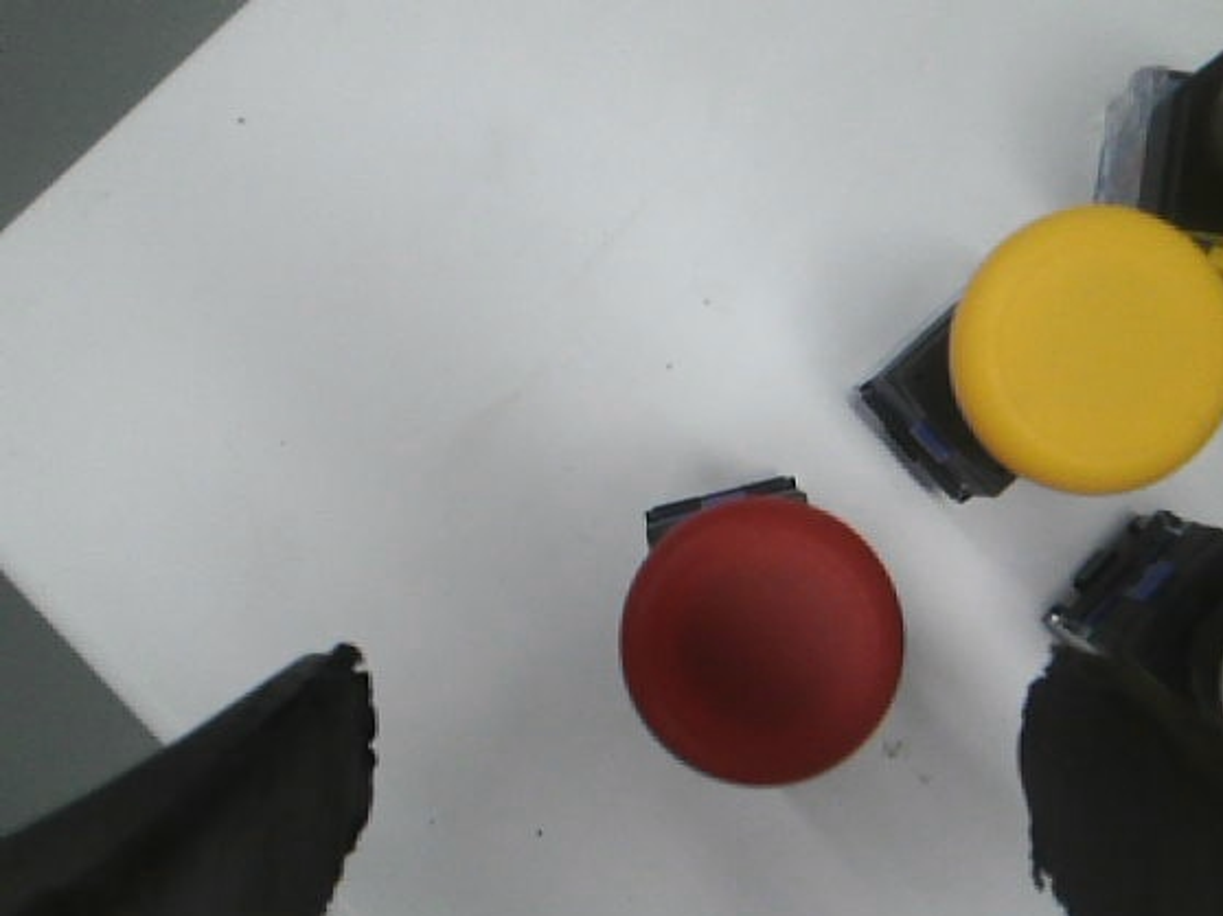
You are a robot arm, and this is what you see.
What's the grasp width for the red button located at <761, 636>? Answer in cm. 3.8 centimeters
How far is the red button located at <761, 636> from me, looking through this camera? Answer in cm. 14.3 centimeters
